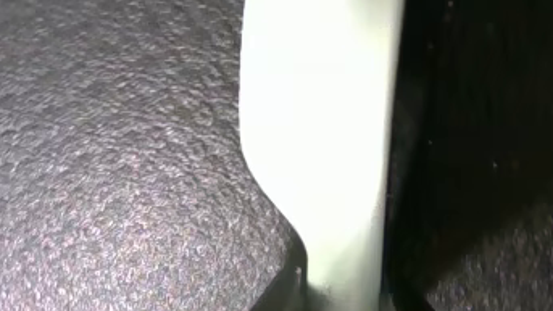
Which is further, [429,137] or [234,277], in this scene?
[234,277]

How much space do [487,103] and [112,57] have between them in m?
0.059

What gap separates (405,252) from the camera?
93 millimetres

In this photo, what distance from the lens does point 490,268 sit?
9.2 centimetres

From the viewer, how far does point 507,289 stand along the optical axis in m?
0.094

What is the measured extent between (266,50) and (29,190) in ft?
0.170

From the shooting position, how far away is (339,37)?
0.250ft

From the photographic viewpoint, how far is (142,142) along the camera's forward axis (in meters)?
0.091

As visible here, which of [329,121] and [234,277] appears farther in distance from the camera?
[234,277]

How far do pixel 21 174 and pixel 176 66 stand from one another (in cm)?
3.7

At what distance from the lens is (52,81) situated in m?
0.088

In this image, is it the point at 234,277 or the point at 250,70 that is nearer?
the point at 250,70

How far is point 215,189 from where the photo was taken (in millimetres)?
93

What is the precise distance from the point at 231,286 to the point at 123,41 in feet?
0.162

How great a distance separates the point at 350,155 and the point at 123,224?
0.044 meters

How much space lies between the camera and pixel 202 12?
77mm

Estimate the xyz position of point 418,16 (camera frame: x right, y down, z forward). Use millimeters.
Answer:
(21, -20, 73)

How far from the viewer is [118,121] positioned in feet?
0.293

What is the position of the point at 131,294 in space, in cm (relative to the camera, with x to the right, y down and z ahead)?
(-2.8, 2.7, 10.8)

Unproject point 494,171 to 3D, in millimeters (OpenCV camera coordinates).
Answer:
(36, 3, 83)
